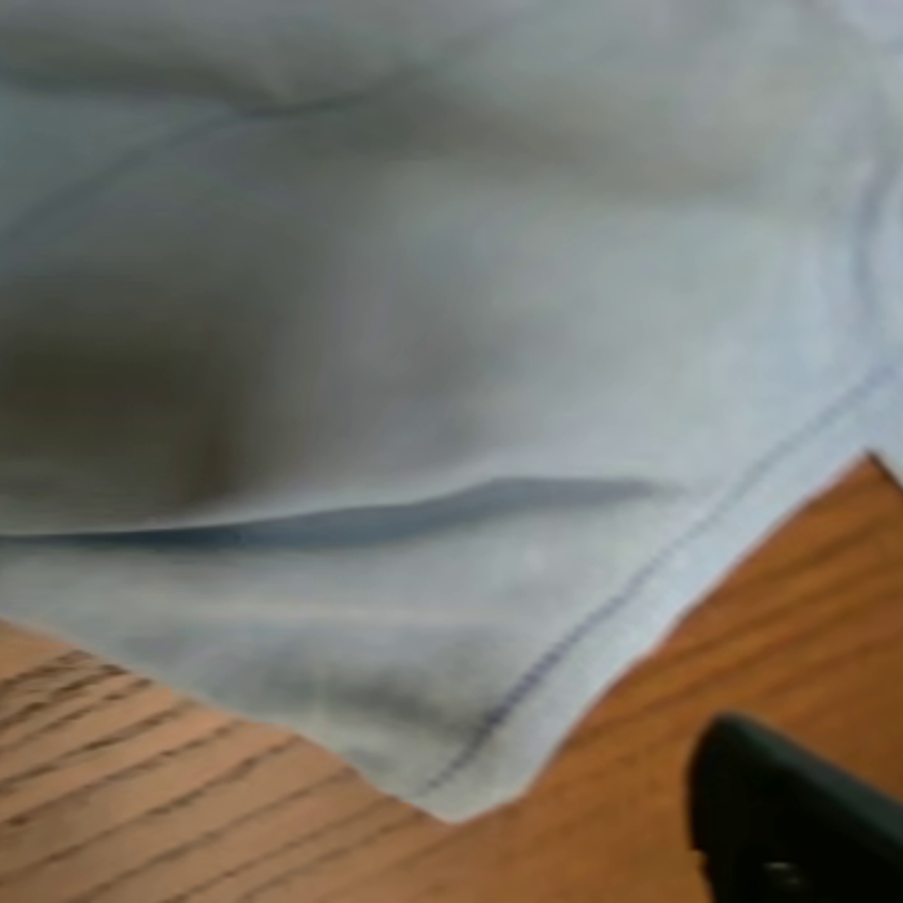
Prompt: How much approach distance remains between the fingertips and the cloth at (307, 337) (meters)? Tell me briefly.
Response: Roughly 0.046m ahead of the tips.

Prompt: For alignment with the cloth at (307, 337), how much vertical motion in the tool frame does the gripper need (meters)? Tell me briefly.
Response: Just 0.034m up.

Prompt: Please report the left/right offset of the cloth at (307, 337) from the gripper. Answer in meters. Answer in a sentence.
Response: It's 0.003m left.

